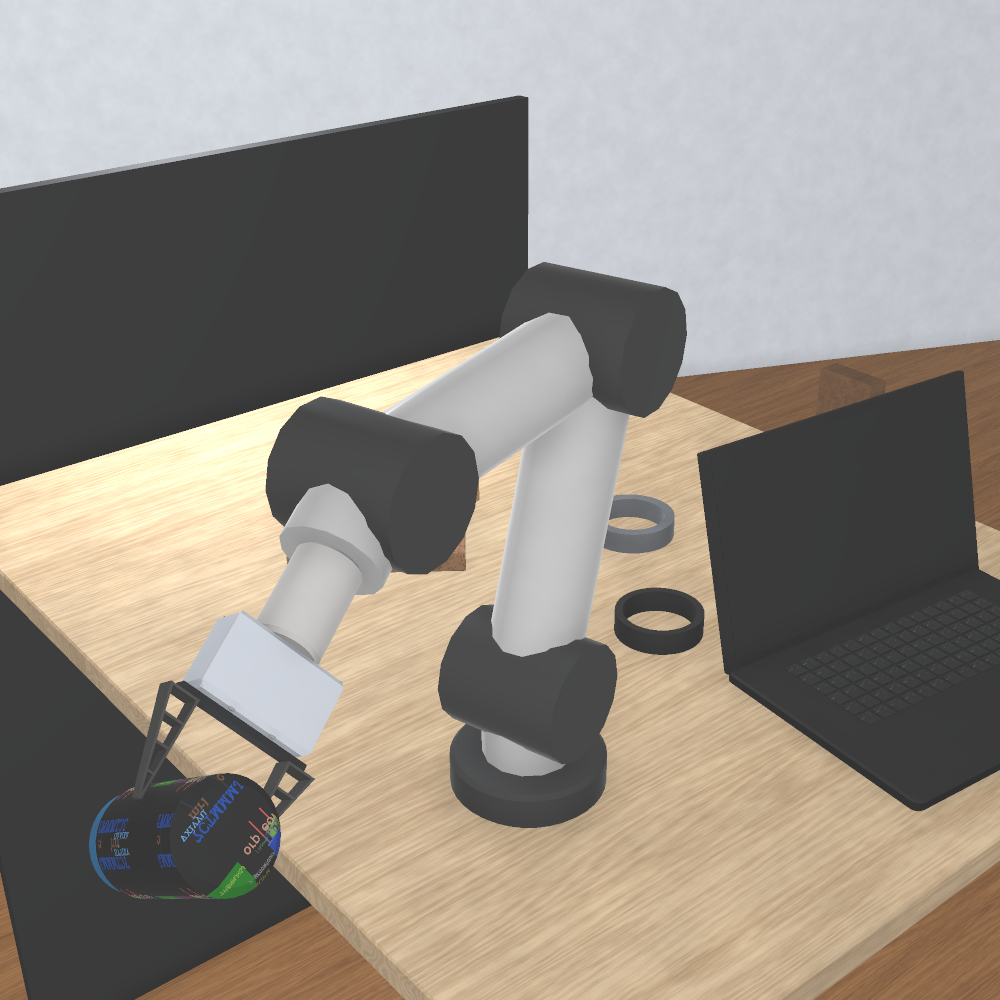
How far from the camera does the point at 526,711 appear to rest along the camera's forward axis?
1.16 m

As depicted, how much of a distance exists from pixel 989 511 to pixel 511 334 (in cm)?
283.7

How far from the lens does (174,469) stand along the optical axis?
1824mm

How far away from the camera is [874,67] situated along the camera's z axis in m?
4.18

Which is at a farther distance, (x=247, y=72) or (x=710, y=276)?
(x=710, y=276)

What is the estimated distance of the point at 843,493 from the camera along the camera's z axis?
1.44 m

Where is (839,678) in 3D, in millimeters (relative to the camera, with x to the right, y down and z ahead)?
(325, 171, 1376)

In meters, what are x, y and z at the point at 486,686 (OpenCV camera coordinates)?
(-0.011, 0.153, 1.178)

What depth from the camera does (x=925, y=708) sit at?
1.33 meters

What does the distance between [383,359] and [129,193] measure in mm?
476

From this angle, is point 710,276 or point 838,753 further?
point 710,276

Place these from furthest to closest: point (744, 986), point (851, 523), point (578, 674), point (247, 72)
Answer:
point (247, 72)
point (851, 523)
point (578, 674)
point (744, 986)

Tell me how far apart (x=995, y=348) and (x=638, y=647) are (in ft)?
11.78

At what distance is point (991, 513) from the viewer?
3646mm

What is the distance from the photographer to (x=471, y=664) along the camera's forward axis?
1188 mm

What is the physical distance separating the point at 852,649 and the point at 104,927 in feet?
4.22

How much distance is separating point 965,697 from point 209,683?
76.4 centimetres

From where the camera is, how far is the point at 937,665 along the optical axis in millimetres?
1394

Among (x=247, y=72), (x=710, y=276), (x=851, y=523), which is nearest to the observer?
(x=851, y=523)

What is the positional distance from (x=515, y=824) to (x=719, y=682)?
0.29m

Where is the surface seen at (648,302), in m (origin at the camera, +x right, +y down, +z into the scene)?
(0.113, -0.151, 1.096)

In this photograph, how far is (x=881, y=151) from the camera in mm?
4306

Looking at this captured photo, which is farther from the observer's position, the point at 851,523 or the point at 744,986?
the point at 851,523
